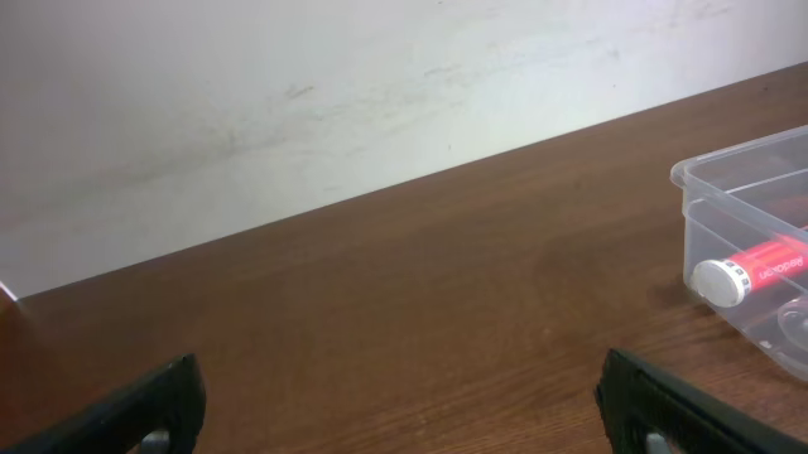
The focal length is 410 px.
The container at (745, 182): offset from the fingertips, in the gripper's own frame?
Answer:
Move 0.242 m to the right, 0.026 m down and 0.203 m forward.
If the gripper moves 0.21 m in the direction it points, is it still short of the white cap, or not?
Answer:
no
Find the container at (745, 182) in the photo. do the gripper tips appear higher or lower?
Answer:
The gripper tips are lower in the photo.
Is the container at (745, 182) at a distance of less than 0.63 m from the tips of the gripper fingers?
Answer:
yes
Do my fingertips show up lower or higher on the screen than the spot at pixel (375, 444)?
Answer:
In the photo, the fingertips appear higher than the spot at pixel (375, 444).
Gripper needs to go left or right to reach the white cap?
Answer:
Right, I think.
